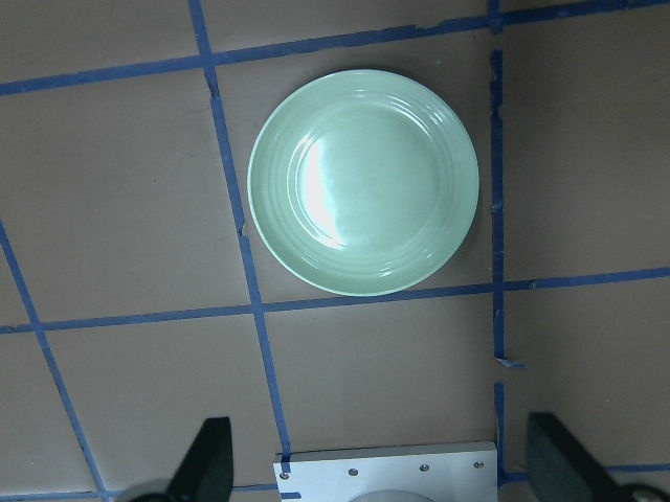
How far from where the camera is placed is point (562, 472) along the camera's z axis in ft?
0.403

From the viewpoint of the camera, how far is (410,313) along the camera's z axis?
1.598 feet

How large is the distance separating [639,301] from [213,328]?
426mm

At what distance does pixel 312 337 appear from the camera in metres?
0.504

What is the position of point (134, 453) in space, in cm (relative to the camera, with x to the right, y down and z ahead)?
(-24.4, 24.2, 57.5)

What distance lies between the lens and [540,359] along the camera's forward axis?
498 millimetres

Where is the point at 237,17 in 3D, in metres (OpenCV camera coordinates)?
(-0.084, -0.191, 0.396)

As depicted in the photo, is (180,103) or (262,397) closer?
(180,103)

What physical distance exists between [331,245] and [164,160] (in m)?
0.171

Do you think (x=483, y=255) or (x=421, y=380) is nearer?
(x=483, y=255)

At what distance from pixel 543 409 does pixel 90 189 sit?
0.513 metres

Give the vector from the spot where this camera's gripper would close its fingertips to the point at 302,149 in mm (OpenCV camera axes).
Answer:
(-45, -148, 267)

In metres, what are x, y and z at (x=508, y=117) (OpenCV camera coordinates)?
(0.144, -0.113, 0.413)

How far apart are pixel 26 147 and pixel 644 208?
56.6 cm

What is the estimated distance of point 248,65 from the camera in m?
0.408

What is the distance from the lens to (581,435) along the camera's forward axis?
53.0 cm

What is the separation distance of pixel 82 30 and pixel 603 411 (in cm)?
62.4

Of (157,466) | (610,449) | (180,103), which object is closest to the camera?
(180,103)

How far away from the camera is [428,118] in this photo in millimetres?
409

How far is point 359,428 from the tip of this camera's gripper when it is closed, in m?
0.408

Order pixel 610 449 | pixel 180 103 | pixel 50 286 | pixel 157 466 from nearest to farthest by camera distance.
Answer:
pixel 180 103 → pixel 50 286 → pixel 610 449 → pixel 157 466

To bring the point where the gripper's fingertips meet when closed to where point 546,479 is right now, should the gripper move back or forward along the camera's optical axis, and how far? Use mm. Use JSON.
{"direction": "back", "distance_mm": 28}

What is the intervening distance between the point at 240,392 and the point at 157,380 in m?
0.092

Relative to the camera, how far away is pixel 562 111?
0.409 m

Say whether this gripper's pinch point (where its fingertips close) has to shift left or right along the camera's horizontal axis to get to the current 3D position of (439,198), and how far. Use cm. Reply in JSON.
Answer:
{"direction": "right", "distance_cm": 7.8}

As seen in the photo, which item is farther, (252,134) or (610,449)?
(610,449)

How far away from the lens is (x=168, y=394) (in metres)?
0.541
